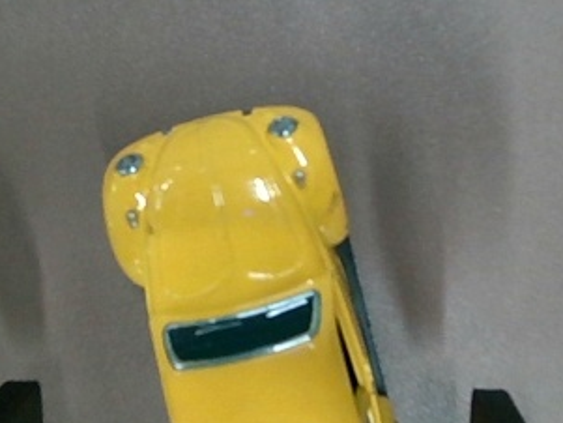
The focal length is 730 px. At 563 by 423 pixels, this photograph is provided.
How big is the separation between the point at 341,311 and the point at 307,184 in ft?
0.085

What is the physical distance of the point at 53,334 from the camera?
0.568ft

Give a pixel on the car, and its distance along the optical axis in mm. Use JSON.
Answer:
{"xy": [259, 343], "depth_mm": 135}

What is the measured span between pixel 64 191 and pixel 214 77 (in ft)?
0.139

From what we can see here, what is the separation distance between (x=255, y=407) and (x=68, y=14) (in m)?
0.090

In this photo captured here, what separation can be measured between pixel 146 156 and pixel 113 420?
0.235ft

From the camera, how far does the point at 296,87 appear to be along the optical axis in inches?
6.21

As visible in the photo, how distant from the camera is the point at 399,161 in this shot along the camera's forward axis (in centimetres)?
16.2

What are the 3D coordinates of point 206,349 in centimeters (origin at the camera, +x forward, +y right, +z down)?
(13.6, -1.4, 2.5)

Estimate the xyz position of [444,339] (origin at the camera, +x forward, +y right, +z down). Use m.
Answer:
(0.173, 0.039, 0.030)

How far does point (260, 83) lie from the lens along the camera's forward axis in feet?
0.517

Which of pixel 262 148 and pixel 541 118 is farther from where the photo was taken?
pixel 541 118

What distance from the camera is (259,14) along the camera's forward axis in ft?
0.504

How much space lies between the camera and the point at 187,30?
15.4cm

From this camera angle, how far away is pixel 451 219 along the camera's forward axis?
166mm

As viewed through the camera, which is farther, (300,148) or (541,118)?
(541,118)

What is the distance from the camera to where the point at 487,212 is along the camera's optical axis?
0.165 meters
